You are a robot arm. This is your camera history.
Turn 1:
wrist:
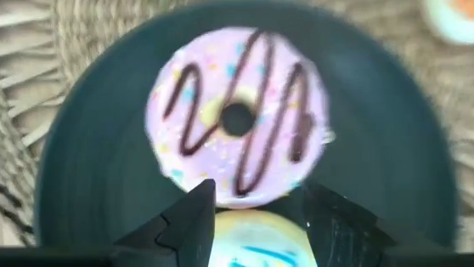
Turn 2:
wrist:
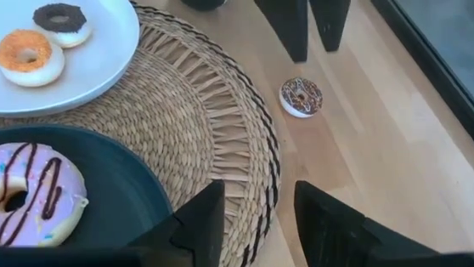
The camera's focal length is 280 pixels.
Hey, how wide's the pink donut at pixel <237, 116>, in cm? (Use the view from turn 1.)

8

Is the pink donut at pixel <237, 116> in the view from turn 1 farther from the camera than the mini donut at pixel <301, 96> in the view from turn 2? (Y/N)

N.

